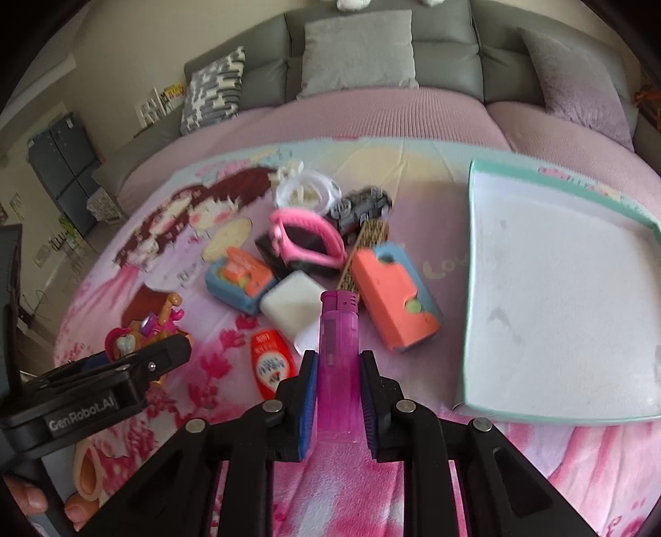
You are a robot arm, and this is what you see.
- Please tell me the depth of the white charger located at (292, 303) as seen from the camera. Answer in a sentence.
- In camera coordinates, the white charger located at (292, 303) has a depth of 16.3 centimetres.
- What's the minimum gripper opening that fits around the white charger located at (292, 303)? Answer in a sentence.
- For the white charger located at (292, 303), the width is 4.1 centimetres.
